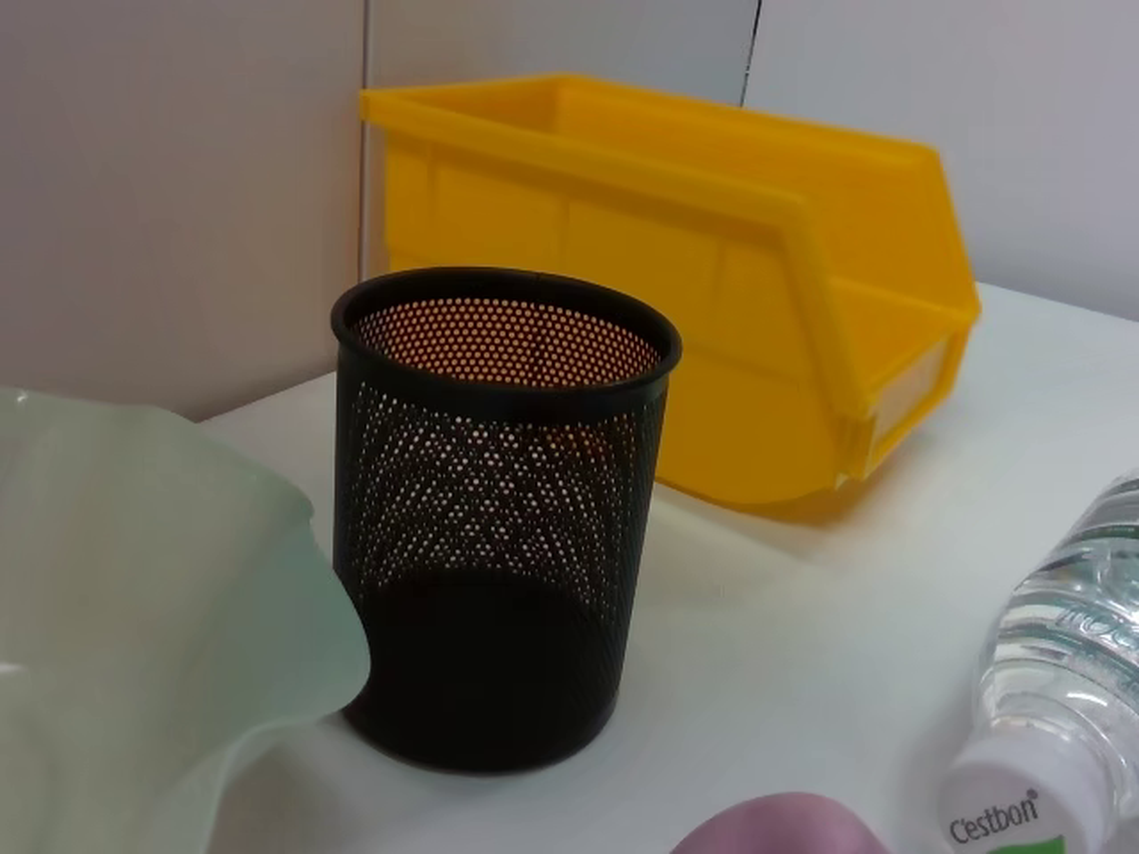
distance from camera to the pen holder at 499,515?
Approximately 239mm.
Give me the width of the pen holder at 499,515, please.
Approximately 76mm.
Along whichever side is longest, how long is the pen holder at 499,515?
Approximately 130mm.
